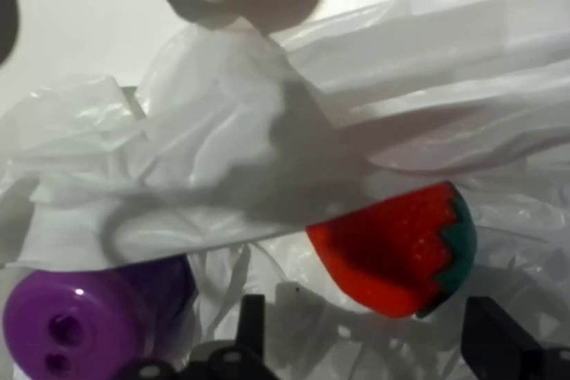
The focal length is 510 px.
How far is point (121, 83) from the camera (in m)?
0.18
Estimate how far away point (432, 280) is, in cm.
15.4
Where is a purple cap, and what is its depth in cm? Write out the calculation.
Position in the image: (87, 320)
Opposite edges: (6, 341), (180, 323)
Size in the image = sqrt((180 - 6)**2 + (341 - 323)**2) = 175 px
True size ~ 5.5 cm
Distance from the camera = focal length * true size / size in the image = 510 * 5.5 / 175 = 16.0 cm
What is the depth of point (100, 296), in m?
0.15
